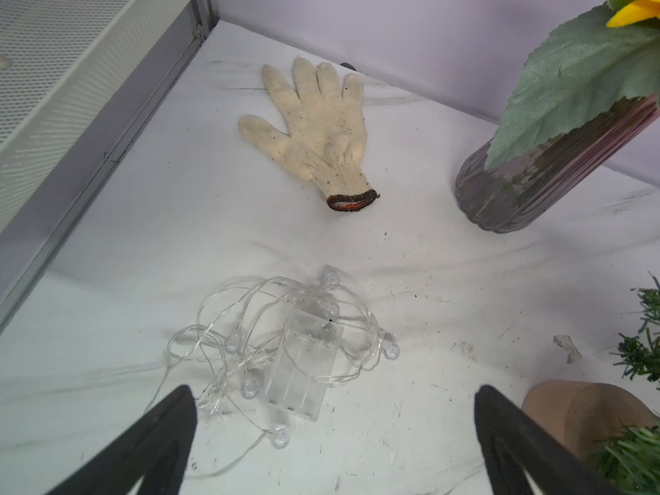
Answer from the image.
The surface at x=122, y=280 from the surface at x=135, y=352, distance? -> About 6.4 cm
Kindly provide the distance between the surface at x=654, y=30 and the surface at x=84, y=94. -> About 28.0 cm
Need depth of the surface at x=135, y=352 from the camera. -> About 24.9 cm
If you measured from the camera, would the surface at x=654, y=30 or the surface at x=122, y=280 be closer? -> The surface at x=654, y=30
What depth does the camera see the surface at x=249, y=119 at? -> About 33.5 cm
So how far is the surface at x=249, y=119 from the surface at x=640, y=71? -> About 32.9 cm
